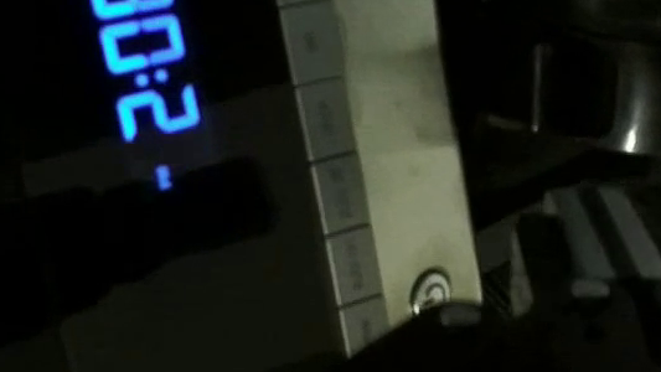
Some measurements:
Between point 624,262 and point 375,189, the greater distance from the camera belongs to point 375,189.
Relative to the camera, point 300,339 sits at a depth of 20 cm.
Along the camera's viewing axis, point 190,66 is 18 cm out.
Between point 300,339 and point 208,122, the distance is 5 cm.
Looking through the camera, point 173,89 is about 18 cm away.
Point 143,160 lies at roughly 17 cm from the camera.
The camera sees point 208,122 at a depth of 18 cm.
